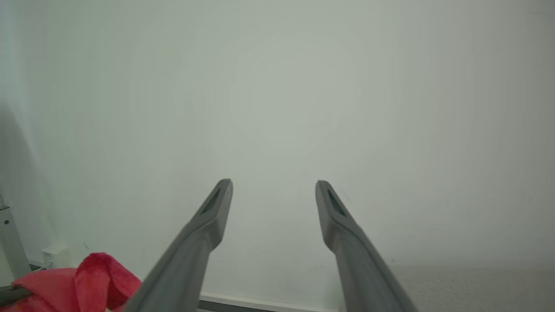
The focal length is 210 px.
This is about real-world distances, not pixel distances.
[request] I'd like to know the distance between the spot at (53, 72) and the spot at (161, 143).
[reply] 42.1 cm
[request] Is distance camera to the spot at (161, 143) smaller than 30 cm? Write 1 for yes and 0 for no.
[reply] 0
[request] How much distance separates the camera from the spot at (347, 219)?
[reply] 8.2 cm
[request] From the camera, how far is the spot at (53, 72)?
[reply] 61.1 cm
